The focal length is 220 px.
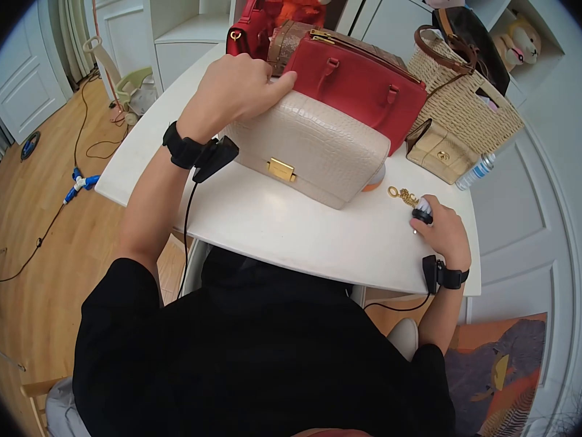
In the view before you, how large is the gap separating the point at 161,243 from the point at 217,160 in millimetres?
147

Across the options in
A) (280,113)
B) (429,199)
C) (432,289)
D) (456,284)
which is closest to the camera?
(280,113)

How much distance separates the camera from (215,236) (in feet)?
1.085

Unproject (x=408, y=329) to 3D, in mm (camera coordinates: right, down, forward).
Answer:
(235, 221, 362)

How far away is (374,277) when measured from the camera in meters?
0.358

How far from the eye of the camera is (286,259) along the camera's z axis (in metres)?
0.340

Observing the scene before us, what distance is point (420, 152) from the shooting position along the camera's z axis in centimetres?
47.4

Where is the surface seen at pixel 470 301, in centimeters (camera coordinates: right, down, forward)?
(105.1, 48.0, 92.9)

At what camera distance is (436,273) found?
329mm

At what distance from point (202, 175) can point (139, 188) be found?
0.294ft

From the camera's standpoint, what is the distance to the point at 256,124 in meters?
0.286

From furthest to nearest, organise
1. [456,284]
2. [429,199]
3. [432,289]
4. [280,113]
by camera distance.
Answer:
[429,199]
[432,289]
[456,284]
[280,113]

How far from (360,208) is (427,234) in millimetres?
138

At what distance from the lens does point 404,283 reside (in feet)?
1.192

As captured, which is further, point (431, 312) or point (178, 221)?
point (431, 312)

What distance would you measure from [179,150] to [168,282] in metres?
0.912

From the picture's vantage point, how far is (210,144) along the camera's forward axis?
0.843ft

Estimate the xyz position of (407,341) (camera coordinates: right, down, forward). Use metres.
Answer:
(0.225, 0.239, 0.344)

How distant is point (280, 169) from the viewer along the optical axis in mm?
339

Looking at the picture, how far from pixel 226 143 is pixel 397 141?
0.363 meters

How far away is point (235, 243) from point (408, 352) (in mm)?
375

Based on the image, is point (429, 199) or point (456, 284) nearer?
point (456, 284)

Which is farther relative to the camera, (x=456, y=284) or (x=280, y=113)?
(x=456, y=284)
